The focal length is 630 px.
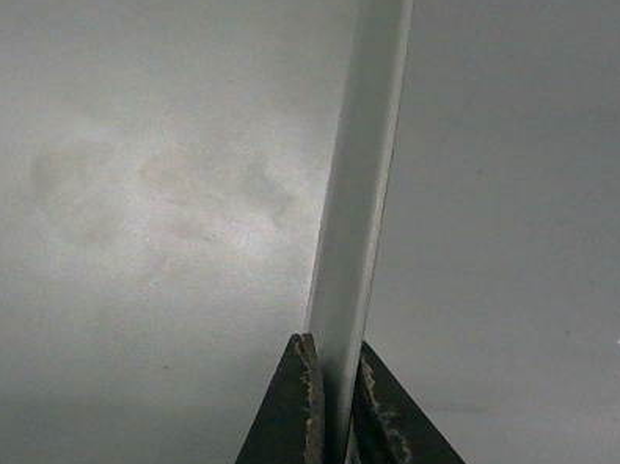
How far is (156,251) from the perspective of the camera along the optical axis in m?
0.12

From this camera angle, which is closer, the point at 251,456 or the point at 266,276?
the point at 251,456

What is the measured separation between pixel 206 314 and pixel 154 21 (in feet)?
0.20

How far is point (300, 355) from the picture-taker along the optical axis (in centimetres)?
8.8

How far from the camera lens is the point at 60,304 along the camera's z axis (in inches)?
4.40

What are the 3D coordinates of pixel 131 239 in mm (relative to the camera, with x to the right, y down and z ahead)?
(-33, 1, 114)

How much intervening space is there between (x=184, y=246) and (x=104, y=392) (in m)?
0.03

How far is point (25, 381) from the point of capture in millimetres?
109

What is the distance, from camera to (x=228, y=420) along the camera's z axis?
0.12 meters

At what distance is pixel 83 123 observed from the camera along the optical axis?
12.1cm

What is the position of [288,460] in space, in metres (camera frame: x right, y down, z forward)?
(-0.003, 0.026, 0.072)

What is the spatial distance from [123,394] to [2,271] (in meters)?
0.03

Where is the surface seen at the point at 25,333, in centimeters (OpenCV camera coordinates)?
(-5.2, 1.8, 11.1)

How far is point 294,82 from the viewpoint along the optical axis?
12.2 cm

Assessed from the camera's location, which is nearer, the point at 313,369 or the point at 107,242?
the point at 313,369

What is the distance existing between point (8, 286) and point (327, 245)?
59 millimetres

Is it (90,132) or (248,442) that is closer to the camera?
(248,442)

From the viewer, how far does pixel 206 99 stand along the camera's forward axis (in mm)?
121

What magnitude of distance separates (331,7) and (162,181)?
4.9 cm

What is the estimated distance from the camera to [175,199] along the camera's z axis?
0.379ft

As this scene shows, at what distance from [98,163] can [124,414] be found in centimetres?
4.7
